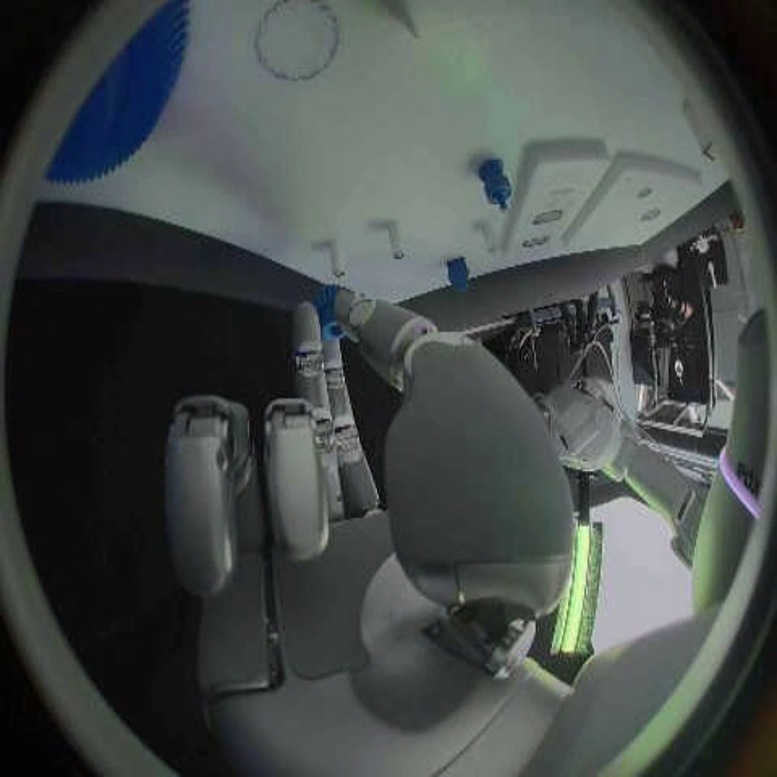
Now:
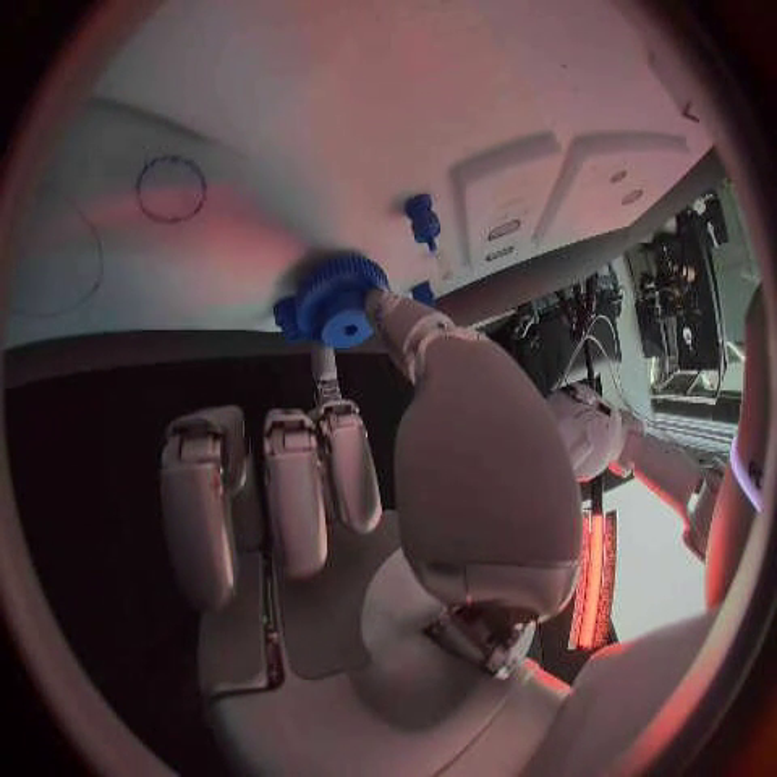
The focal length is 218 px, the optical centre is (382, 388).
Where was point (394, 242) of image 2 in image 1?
[457, 202]
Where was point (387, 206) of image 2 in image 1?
[466, 163]
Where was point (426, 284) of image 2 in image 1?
[462, 260]
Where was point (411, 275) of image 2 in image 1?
[455, 246]
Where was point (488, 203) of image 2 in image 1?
[544, 186]
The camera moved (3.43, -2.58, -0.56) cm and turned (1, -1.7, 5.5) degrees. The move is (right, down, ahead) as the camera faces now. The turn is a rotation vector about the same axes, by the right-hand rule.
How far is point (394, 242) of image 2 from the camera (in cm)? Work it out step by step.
In image 1: (457, 202)
Lens distortion: too large to triangulate
Depth by eye ≈ 12.0 cm
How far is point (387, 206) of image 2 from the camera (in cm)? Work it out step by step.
In image 1: (466, 163)
Lens distortion: too large to triangulate
Depth by eye ≈ 8.9 cm
